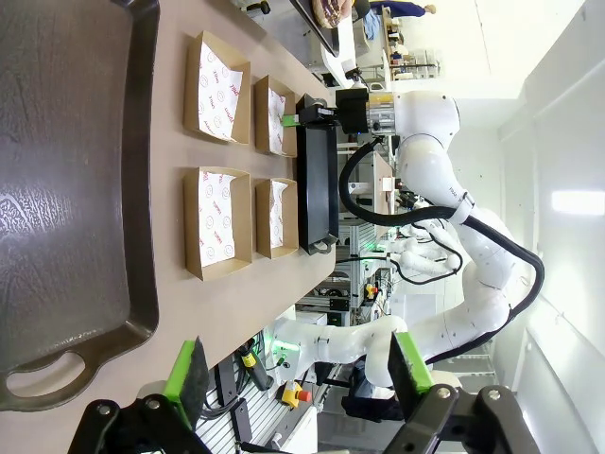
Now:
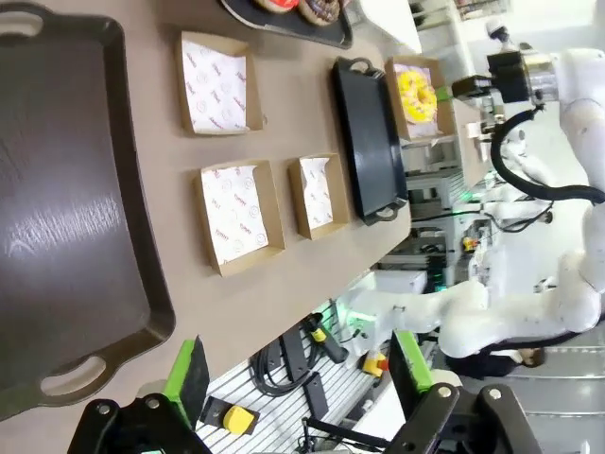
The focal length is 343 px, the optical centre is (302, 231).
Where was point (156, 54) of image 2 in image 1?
[174, 44]
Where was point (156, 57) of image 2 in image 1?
[173, 46]
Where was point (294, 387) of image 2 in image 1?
[223, 411]
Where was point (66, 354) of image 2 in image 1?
[40, 346]
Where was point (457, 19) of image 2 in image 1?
[388, 78]
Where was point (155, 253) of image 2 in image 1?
[150, 244]
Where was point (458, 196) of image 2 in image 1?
[364, 244]
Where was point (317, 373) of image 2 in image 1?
[243, 399]
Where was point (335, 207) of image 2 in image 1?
[286, 232]
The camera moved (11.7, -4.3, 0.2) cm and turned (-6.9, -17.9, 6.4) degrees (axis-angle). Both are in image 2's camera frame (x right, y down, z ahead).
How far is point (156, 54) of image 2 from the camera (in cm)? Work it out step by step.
Match in image 1: (174, 44)
Lens distortion: too large to triangulate
Estimated depth ≈ 38.1 cm
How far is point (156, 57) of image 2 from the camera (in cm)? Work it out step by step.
Match in image 1: (173, 46)
Lens distortion: too large to triangulate
Estimated depth ≈ 38.2 cm
